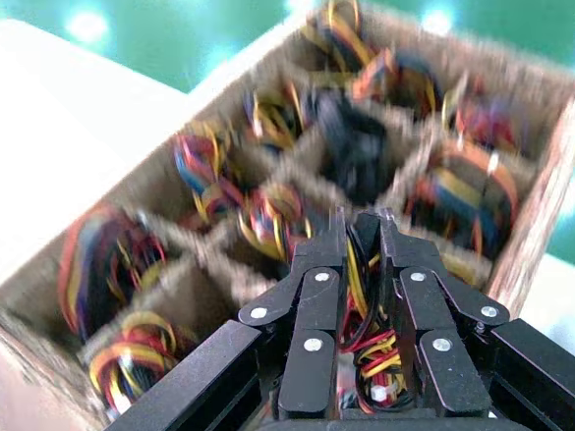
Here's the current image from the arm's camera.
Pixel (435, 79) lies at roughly 35.4 cm from the camera.
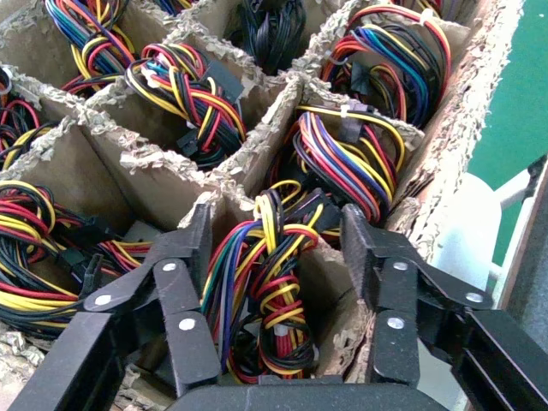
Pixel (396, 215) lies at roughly 18.6 cm from the camera.
